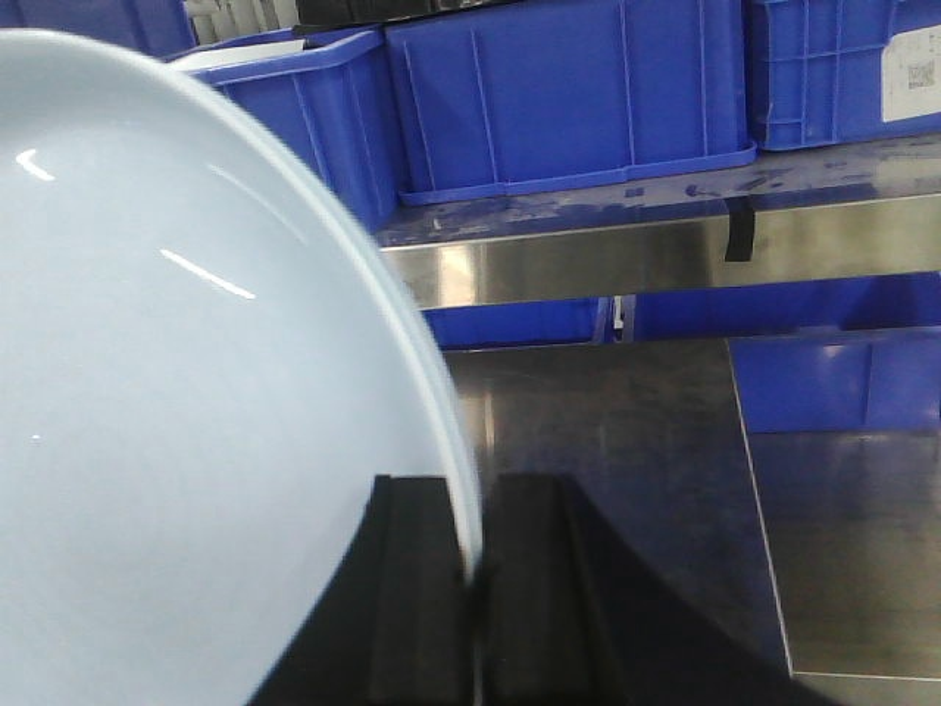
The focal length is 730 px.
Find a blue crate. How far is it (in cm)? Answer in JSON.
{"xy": [527, 96], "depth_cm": 70.7}
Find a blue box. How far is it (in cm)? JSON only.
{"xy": [325, 99], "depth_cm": 64.0}
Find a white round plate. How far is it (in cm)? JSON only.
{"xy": [221, 361], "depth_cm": 14.3}
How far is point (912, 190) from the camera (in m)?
0.524
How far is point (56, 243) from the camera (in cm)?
14.8
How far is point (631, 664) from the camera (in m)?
0.070
